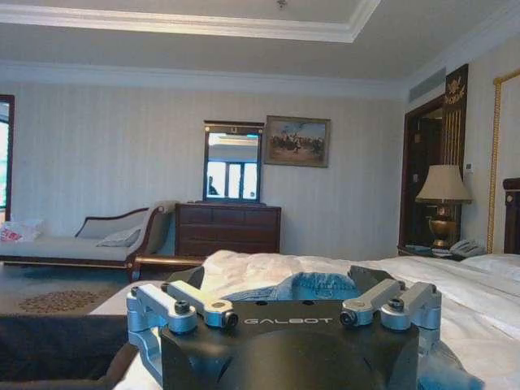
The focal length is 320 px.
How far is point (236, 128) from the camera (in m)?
3.91
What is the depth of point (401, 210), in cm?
394.0
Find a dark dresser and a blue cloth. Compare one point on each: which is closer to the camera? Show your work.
Dark dresser: pixel (208, 227), depth ≈ 347.6 cm
Blue cloth: pixel (311, 284), depth ≈ 70.1 cm
Compare the depths: 70.1 < 347.6
Closer to the camera: blue cloth
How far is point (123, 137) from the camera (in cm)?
389.3
